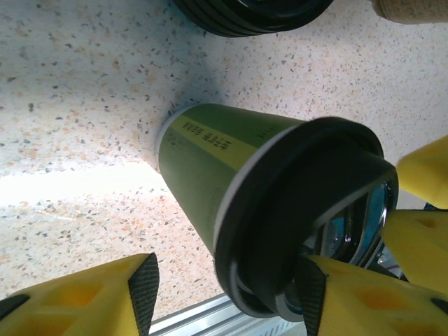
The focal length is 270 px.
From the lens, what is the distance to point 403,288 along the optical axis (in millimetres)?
66

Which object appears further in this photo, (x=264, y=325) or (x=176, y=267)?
(x=264, y=325)

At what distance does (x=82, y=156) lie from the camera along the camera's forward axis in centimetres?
15.6

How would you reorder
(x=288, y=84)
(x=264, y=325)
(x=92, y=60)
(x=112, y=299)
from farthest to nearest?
1. (x=264, y=325)
2. (x=288, y=84)
3. (x=92, y=60)
4. (x=112, y=299)

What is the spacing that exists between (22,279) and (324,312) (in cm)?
17.7

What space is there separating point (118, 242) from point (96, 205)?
3.5 cm

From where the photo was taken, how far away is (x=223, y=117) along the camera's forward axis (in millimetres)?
136

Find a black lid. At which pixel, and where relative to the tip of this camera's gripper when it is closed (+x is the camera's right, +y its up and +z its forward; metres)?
(308, 203), offset (0.025, 0.023, -0.010)

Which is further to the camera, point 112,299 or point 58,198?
point 58,198

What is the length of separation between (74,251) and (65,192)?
0.143 ft

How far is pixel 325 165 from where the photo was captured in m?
0.089

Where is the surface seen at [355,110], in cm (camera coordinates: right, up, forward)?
(14.0, 6.0, 28.8)

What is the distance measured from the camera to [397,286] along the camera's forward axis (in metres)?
0.068

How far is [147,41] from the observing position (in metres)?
0.151

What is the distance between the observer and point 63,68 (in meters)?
0.134

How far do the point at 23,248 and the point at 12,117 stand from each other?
78mm

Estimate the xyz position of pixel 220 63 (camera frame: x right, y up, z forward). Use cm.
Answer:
(-0.2, 6.9, 18.1)

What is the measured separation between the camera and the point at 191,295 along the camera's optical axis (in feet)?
0.838
